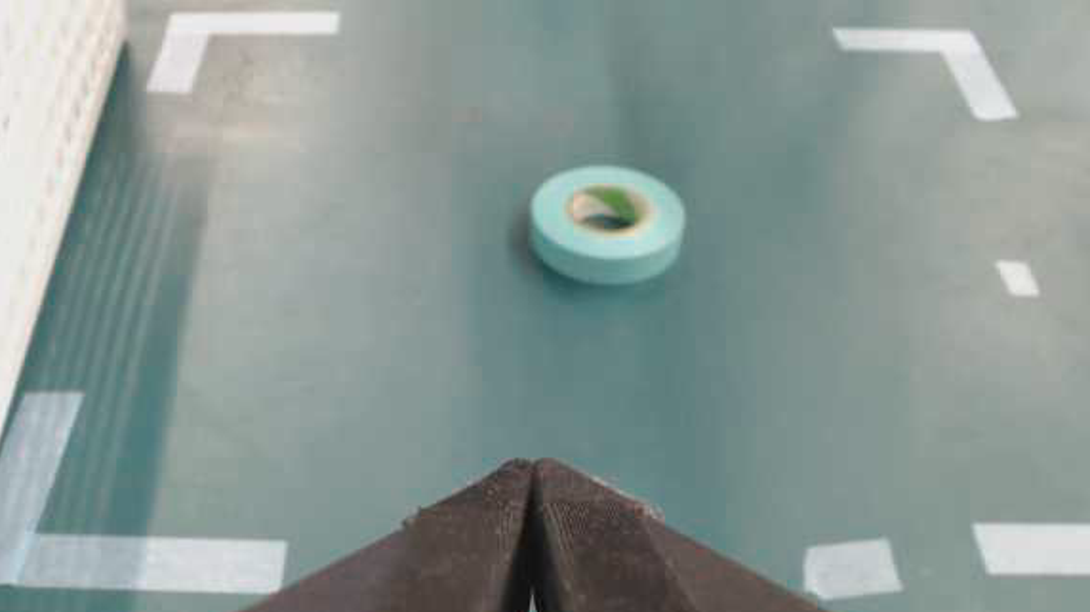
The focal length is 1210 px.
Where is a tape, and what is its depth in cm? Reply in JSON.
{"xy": [608, 227], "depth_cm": 43.0}
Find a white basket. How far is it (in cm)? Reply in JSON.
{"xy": [6, 77], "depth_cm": 35.1}
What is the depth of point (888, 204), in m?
0.445
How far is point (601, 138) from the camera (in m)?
0.468
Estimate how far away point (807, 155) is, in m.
0.465
